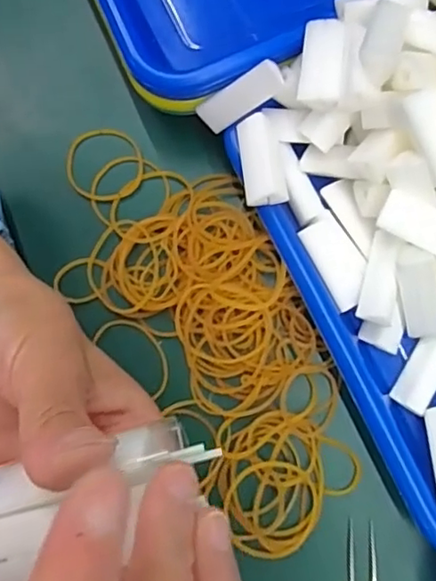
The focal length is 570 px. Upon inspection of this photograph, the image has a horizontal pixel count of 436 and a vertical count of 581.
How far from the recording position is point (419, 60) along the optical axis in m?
0.239

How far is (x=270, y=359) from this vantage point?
297 millimetres

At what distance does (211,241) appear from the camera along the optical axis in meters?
0.296

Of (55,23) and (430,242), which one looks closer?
(430,242)

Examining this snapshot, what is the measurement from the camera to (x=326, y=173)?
0.288 meters

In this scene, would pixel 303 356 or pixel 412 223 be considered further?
pixel 303 356

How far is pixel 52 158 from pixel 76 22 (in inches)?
8.99

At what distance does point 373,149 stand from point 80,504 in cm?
19.5

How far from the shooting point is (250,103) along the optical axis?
278 mm

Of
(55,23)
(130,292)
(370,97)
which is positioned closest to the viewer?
(370,97)

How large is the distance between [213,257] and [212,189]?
1.61 inches

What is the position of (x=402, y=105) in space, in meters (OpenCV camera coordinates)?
(0.085, -0.085, 0.245)

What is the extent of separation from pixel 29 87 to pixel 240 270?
64.9 centimetres

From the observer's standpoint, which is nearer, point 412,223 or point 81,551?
point 81,551

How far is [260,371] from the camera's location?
29.2 centimetres

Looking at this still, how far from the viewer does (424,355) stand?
27.9 centimetres

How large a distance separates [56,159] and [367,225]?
707mm

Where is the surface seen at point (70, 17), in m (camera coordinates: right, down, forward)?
(-0.194, -0.359, 0.721)

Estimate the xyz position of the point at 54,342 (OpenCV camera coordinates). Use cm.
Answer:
(-5.4, 1.6, 20.5)

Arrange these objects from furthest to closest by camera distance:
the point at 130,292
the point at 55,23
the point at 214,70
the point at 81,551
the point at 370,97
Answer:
the point at 55,23
the point at 130,292
the point at 214,70
the point at 370,97
the point at 81,551

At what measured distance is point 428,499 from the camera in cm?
26.1

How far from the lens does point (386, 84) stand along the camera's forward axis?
0.247 meters
